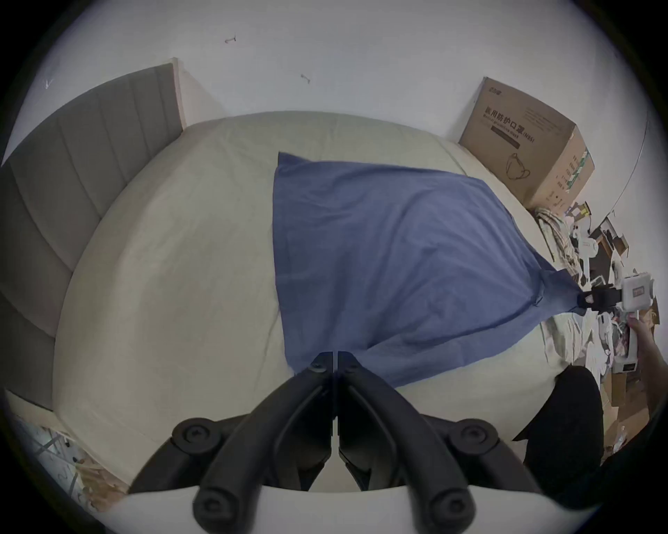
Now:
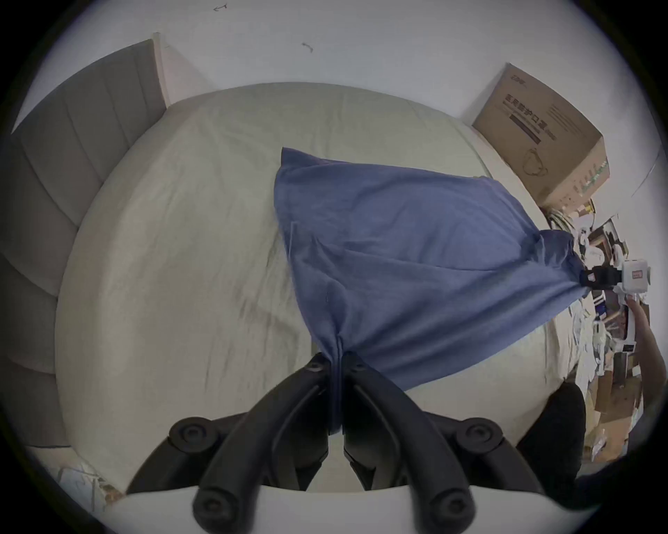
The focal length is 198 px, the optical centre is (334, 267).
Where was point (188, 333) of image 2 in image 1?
[194, 285]
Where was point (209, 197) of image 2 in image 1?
[223, 192]
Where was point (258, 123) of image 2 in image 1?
[264, 142]
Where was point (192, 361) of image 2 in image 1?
[193, 306]
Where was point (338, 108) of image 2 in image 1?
[331, 130]
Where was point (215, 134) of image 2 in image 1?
[228, 149]
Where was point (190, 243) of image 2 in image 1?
[205, 222]
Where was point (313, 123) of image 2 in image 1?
[309, 142]
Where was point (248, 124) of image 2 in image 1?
[255, 142]
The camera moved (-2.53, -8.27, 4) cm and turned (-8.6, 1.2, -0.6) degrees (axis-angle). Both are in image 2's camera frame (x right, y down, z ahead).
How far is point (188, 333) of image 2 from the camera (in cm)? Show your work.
In image 1: (194, 285)
Lens distortion: too large to triangulate
Depth ≈ 16.9 cm
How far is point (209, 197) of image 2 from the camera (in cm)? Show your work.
In image 1: (223, 192)
Lens distortion: too large to triangulate
Depth ≈ 24.4 cm
